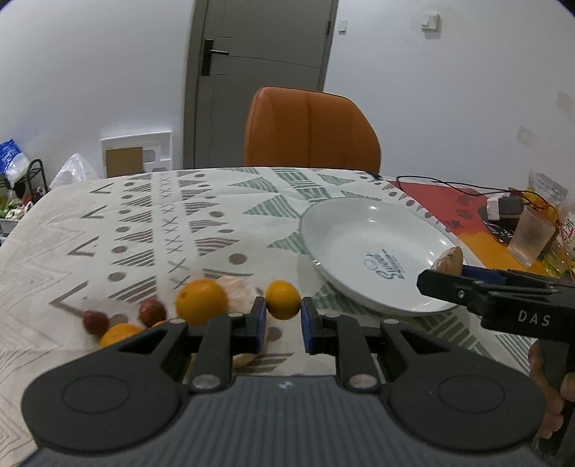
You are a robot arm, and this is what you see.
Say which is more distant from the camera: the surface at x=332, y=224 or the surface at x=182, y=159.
The surface at x=182, y=159
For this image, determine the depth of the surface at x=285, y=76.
145.0 cm
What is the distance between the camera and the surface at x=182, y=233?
29.1 cm
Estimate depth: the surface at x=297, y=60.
141.0 cm
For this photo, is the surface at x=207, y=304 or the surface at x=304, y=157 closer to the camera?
The surface at x=207, y=304
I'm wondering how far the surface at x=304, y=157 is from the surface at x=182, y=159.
104.5 cm
